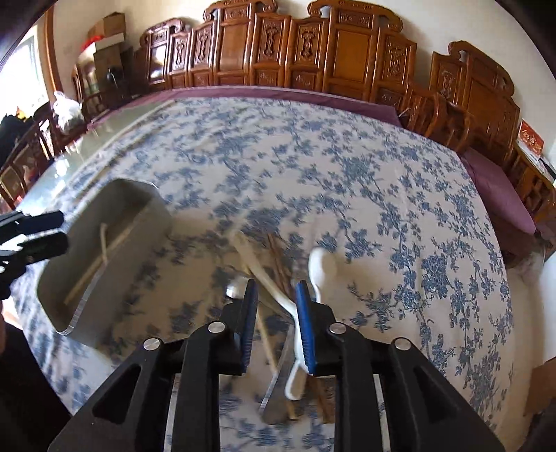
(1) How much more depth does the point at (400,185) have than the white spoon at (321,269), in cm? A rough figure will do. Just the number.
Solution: 12
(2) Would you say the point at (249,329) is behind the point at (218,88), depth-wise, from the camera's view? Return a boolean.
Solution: false
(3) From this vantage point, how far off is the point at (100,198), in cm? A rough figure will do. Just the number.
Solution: 23
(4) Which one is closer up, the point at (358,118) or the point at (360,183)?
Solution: point at (360,183)
